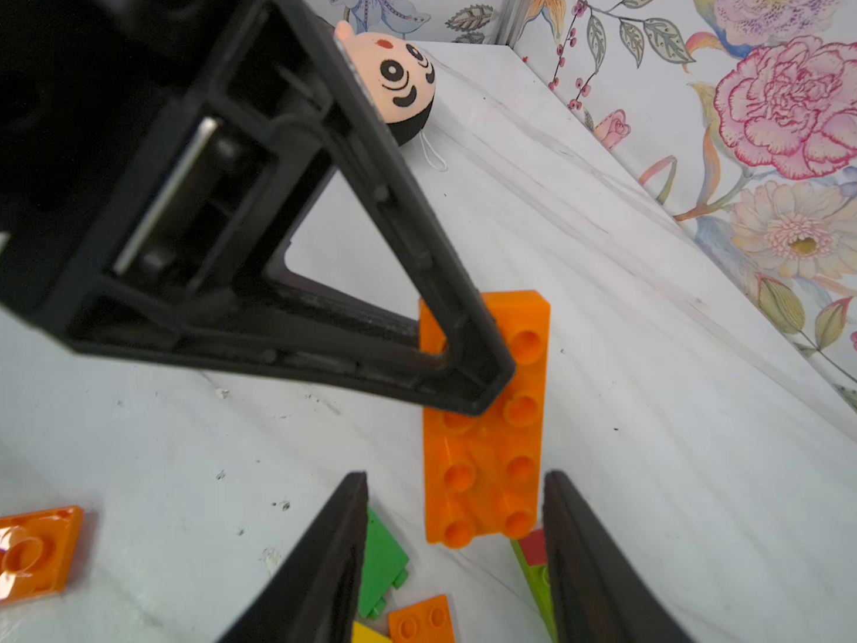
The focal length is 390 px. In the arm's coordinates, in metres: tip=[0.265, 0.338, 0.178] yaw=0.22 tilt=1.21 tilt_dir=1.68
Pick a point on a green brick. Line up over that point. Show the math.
Green brick: pixel (383, 565)
Where the gripper would land: (457, 501)
Error right in the image ≈ 0.004 m
Error up in the image ≈ 0.006 m (measured parallel to the ground, though from here the point appears below the landing spot)
Image right, in the arm's axes = (cos(yaw), sin(yaw)) = (cos(0.22), sin(0.22)) = (0.976, 0.218)
Image up, in the arm's axes = (-sin(yaw), cos(yaw)) = (-0.218, 0.976)
Move = error right * image right + error up * image up = 0.004 * (0.976, 0.218) + 0.006 * (-0.218, 0.976) = (0.003, 0.007) m
New position = tip + move = (0.265, 0.338) + (0.003, 0.007) = (0.268, 0.345) m
Distance to move = sqrt(0.003^2 + 0.007^2) = 0.008 m
Already lined up (within 0.02 m)? 0.008 < 0.02, so yes
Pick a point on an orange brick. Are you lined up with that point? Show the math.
Orange brick: pixel (481, 453)
Where the gripper would land: (457, 501)
Error right in the image ≈ 0.003 m
Error up in the image ≈ 0.007 m
Image right, in the arm's axes = (cos(yaw), sin(yaw)) = (cos(0.22), sin(0.22)) = (0.976, 0.218)
Image up, in the arm's axes = (-sin(yaw), cos(yaw)) = (-0.218, 0.976)
Move = error right * image right + error up * image up = 0.003 * (0.976, 0.218) + 0.007 * (-0.218, 0.976) = (0.001, 0.007) m
New position = tip + move = (0.265, 0.338) + (0.001, 0.007) = (0.266, 0.345) m
Distance to move = sqrt(0.001^2 + 0.007^2) = 0.007 m
Lined up (within 0.02 m)? 0.007 < 0.02, so yes
